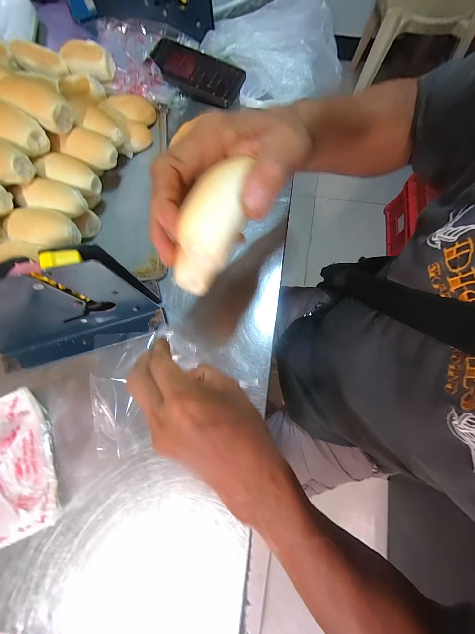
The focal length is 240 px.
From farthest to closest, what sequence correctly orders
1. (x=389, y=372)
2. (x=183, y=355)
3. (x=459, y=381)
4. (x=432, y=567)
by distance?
1. (x=432, y=567)
2. (x=183, y=355)
3. (x=389, y=372)
4. (x=459, y=381)

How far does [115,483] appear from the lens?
278 millimetres

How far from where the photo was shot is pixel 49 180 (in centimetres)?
30.4

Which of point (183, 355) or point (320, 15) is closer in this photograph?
point (183, 355)

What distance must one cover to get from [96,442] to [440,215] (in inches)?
16.90

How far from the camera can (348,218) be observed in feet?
3.909

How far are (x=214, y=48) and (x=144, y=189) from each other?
280 mm

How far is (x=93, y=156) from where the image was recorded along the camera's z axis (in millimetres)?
327

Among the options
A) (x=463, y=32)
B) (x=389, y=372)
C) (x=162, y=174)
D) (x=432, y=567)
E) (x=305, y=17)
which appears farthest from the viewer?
(x=463, y=32)

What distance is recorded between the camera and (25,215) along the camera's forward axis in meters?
0.286

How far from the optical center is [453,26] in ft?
2.631

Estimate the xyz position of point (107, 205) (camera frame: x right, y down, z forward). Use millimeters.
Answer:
(-201, -171, 367)

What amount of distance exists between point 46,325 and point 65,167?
209 millimetres

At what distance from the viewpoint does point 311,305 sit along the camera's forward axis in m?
0.506

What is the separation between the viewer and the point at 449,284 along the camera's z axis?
18.7 centimetres

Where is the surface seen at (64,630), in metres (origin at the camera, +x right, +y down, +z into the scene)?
(-0.177, 0.321, 0.243)

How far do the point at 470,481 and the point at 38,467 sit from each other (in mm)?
411

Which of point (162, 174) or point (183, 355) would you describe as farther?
point (183, 355)

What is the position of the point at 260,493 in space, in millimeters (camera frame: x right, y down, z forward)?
(16, 126, 170)

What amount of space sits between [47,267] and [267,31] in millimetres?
516

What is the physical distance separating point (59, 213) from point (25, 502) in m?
0.318

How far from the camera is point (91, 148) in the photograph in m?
0.324

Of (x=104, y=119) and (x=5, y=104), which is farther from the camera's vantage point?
(x=104, y=119)
